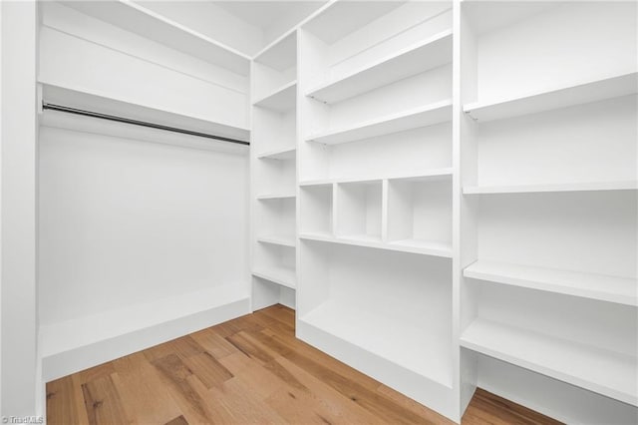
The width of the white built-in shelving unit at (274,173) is 0.37 m.
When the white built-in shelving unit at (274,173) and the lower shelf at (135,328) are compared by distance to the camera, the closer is the lower shelf.
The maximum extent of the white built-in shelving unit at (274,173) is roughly 2.19 m.
